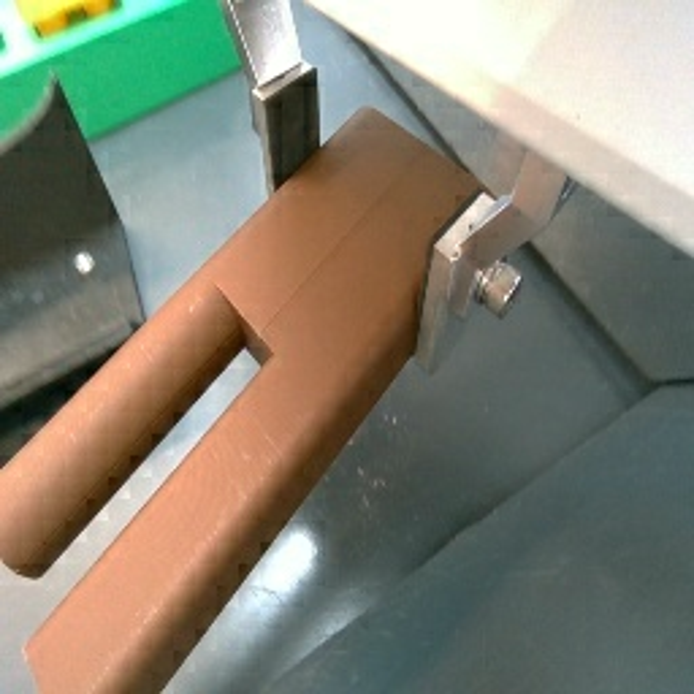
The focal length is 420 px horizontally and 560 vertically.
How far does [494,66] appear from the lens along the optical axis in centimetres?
6.8

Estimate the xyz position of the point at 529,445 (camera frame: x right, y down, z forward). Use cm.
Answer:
(8.7, 3.4, 19.2)

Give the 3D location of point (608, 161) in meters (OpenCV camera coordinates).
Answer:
(0.039, -0.020, 0.061)

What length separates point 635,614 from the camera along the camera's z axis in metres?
0.115

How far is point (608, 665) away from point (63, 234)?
29.4cm

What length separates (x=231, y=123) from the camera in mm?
314

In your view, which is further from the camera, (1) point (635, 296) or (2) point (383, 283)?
(1) point (635, 296)

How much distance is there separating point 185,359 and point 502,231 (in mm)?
91

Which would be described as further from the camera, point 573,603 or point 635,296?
point 635,296

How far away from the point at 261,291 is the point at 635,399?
0.601ft

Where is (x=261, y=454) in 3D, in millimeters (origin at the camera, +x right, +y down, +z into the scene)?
(-19, 20, 106)

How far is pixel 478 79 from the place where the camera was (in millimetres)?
71

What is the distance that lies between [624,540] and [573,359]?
0.092 m

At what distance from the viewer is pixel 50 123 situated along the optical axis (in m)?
0.215

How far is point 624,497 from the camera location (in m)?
0.148

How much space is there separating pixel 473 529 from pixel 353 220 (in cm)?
10.1

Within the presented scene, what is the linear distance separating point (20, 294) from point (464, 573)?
0.840 ft

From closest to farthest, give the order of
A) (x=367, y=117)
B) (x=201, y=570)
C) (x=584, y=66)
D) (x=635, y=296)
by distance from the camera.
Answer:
1. (x=584, y=66)
2. (x=201, y=570)
3. (x=367, y=117)
4. (x=635, y=296)

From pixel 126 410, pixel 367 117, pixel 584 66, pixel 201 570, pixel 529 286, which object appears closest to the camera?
pixel 584 66

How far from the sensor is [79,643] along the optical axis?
90 mm

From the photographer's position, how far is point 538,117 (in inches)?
2.60

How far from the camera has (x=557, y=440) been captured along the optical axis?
0.633ft
